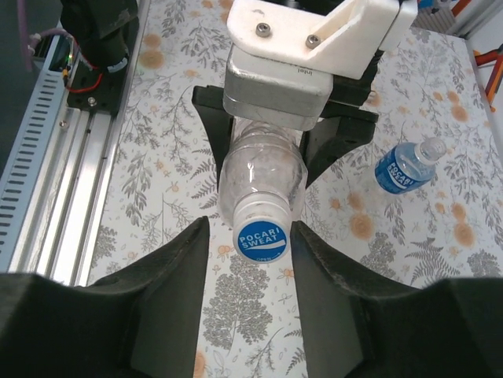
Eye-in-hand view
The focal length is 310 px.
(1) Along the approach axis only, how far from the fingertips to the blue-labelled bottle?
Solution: ~0.192 metres
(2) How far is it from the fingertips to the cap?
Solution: ~0.009 metres
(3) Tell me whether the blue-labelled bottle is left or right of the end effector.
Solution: Right
